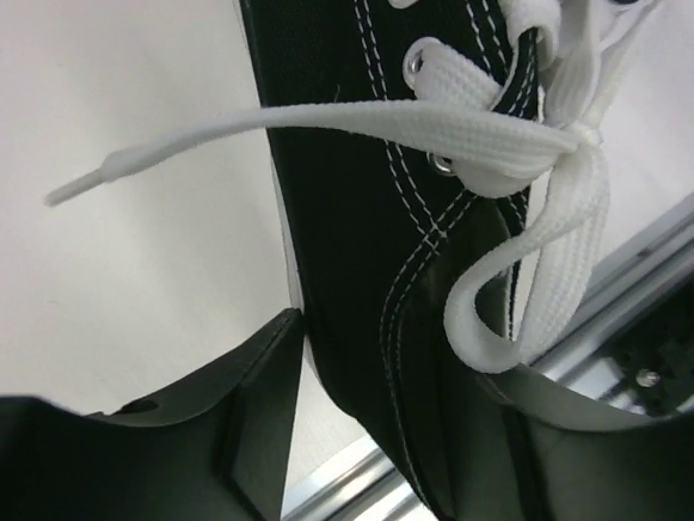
The camera is separated from the spot at 417,443 by 13.2 cm.
The camera sees the spot at 411,390 at a depth of 12.6 cm.
Between the spot at 410,237 and the spot at 194,328, the one that comes first in depth is the spot at 410,237.
Between the spot at 214,465 and the spot at 351,423, the more distant from the lens is the spot at 351,423.
The spot at 559,393 is at a depth of 7.9 cm.
